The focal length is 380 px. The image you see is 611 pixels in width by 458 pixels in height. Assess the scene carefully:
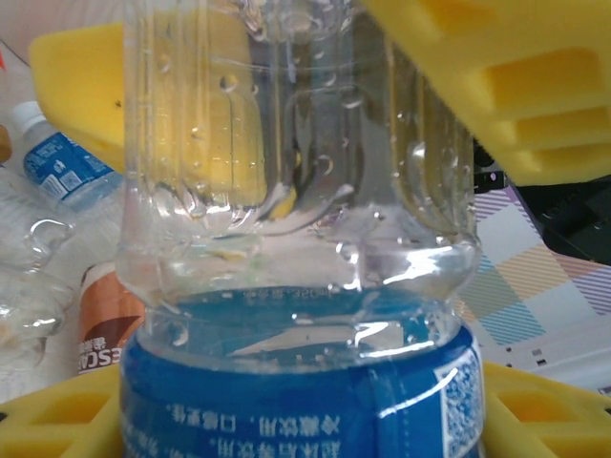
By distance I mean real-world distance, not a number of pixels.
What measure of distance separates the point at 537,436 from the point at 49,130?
0.364 meters

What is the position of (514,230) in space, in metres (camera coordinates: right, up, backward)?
(0.343, 0.000, -0.596)

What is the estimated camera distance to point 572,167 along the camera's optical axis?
2.37 inches

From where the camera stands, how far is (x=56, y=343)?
27.2cm

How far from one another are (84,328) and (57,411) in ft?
0.708

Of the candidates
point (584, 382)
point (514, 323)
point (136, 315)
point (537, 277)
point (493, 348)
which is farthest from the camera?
point (493, 348)

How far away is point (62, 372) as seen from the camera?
0.264 m

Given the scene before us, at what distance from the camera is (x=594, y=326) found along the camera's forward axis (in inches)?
22.74

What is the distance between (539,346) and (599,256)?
0.554 meters

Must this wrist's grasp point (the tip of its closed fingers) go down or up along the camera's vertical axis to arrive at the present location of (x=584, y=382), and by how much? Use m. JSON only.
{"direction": "down", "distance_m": 0.187}

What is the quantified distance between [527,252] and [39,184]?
653 mm

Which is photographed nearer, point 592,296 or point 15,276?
point 15,276

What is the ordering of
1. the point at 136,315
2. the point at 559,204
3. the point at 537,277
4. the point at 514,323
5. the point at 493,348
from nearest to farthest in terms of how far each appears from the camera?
the point at 559,204
the point at 136,315
the point at 537,277
the point at 514,323
the point at 493,348

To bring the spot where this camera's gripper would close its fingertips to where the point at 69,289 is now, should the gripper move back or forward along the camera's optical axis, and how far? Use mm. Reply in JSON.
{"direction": "forward", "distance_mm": 205}

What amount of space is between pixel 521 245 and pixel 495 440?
2.055 feet

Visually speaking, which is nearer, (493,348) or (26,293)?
(26,293)

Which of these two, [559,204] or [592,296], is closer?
[559,204]

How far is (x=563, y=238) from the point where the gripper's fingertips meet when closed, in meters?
0.160

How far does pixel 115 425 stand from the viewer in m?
0.061

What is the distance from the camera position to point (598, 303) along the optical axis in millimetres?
574

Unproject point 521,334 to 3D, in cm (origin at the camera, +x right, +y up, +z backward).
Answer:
(39.7, -18.7, -66.5)

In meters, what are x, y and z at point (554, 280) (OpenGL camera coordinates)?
(0.407, -0.080, -0.595)

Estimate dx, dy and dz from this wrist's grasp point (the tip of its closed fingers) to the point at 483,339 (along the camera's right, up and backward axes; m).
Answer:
(0.350, -0.173, -0.618)

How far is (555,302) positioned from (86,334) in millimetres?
669

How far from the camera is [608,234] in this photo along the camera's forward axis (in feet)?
0.573

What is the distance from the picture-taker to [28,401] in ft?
0.216

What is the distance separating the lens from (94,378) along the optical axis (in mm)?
74
